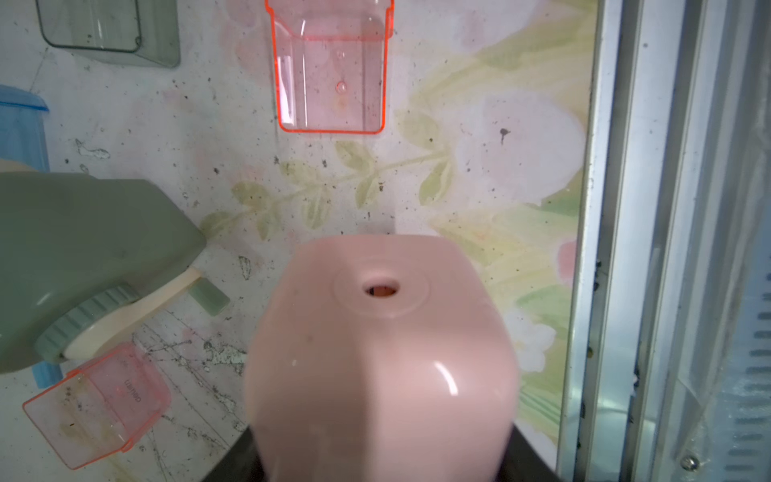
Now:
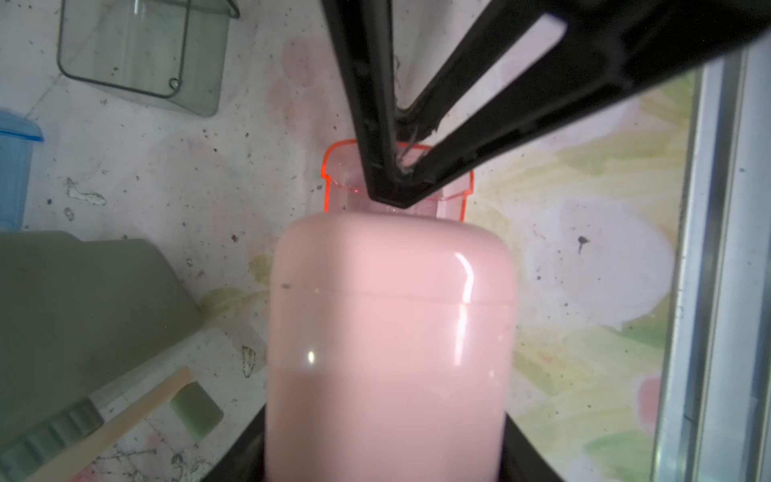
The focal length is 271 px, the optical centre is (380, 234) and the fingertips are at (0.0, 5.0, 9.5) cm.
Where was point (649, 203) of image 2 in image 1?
[561, 89]
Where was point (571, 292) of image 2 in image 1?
[497, 178]
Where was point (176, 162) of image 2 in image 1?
[157, 112]
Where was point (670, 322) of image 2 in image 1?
[583, 193]
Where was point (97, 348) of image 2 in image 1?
[126, 246]
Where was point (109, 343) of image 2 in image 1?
[134, 243]
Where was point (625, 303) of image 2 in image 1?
[543, 181]
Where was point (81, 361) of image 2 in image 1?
[117, 252]
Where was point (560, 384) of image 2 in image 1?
[492, 255]
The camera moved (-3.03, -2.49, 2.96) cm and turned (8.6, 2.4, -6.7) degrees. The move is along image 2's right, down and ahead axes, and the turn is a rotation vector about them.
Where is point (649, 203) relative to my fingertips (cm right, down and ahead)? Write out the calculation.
In image 1: (561, 89)
Lens distortion: small
Corrected for the turn = (561, 89) rotated by (-8.6, -2.4, 6.7) degrees = (547, 160)
Shift in x = 547 - 649 = -102 px
Pixels from centre = 547 - 380 = 167 px
Depth = (focal length · move right - pixels from centre · move ahead) / shift = (271 · (-3.03) - 167 · 2.96) / (-102) = (-821.13 - 494.32) / (-102) = -1315.45 / (-102) = 12.9 cm
Right of the camera = (x - centre x) · depth / focal length = (649 - 380) · 12.9 / 271 = 12.8 cm
Down from the camera = (y - centre y) · depth / focal length = (203 - 234) · 12.9 / 271 = -1.5 cm
From the fingertips = (right, down, depth) - fingertips = (12.8, -1.5, 12.9) - (0.0, 5.0, 9.5) = (12.8, -6.5, 3.4) cm
Between the fingers? no
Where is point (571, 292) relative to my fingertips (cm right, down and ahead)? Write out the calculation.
In image 1: (497, 178)
Lens distortion: small
Corrected for the turn = (497, 178) rotated by (-8.6, -2.4, 6.7) degrees = (485, 233)
Shift in x = 485 - 571 = -86 px
Pixels from centre = 485 - 380 = 105 px
Depth = (focal length · move right - pixels from centre · move ahead) / shift = (271 · (-3.03) - 105 · 2.96) / (-86) = (-821.13 - 310.8) / (-86) = -1131.93 / (-86) = 13.2 cm
Right of the camera ≈ 9.4 cm
Down from the camera ≈ 2.6 cm
From the fingertips = (right, down, depth) - fingertips = (9.4, 2.6, 13.2) - (0.0, 5.0, 9.5) = (9.4, -2.4, 3.7) cm
Between the fingers? no
